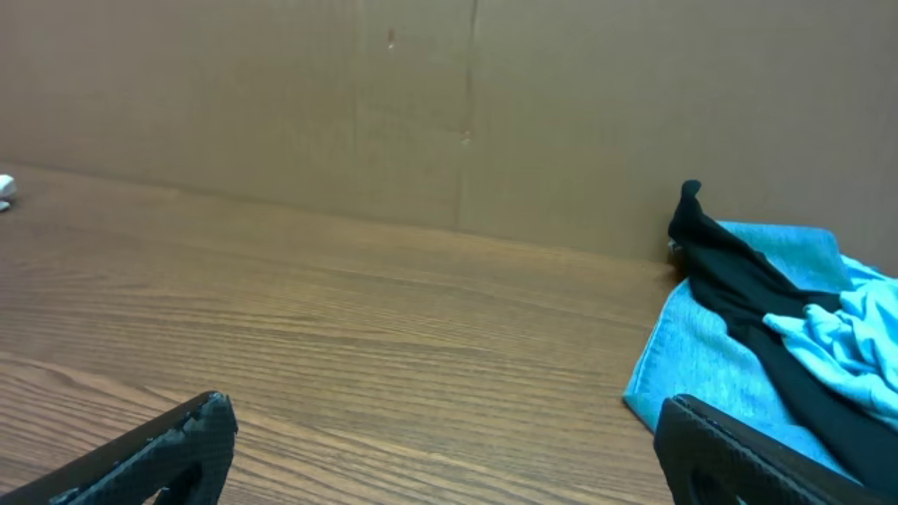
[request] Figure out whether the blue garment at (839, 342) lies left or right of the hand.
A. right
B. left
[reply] A.
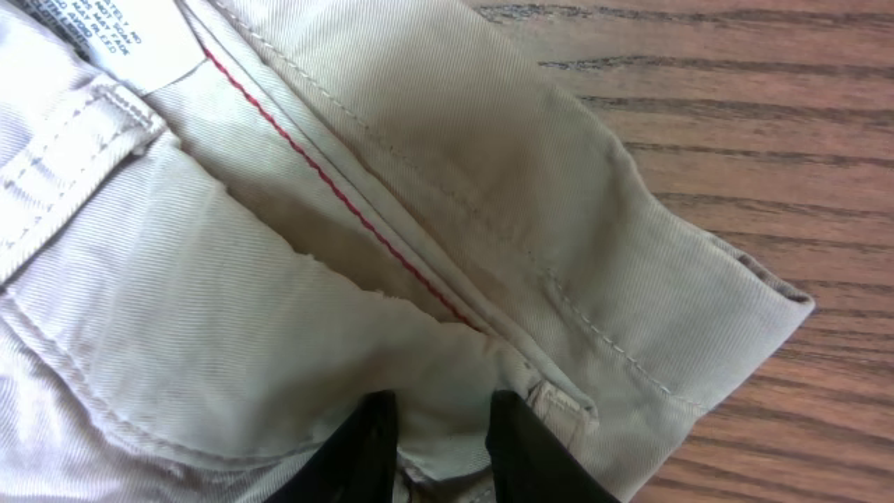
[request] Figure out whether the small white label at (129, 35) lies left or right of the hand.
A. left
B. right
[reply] A.
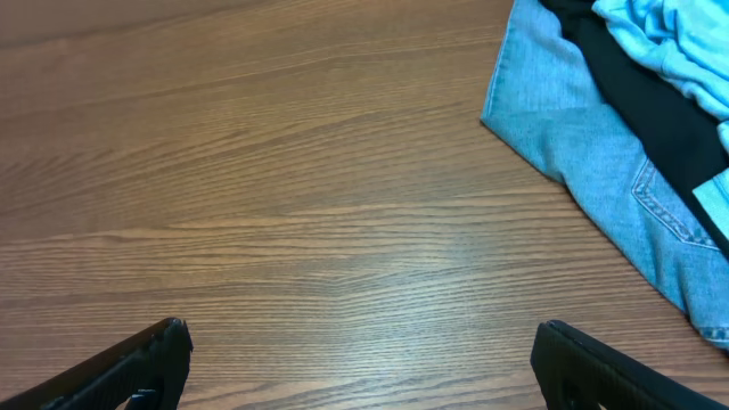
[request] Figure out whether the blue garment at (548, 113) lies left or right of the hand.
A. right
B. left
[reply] A.
